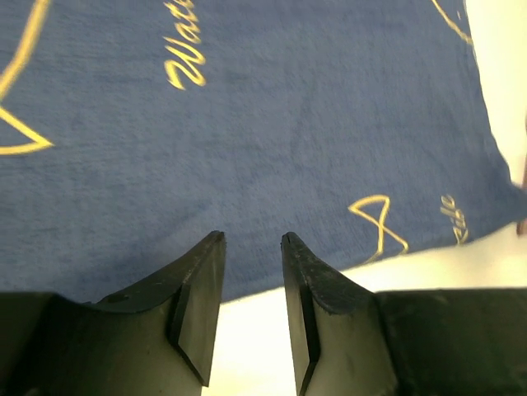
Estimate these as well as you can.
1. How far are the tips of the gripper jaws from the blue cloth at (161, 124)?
4.2 in, roughly.
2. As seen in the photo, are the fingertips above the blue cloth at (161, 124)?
No.
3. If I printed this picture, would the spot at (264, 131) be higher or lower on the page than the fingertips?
The spot at (264, 131) is higher in the picture.
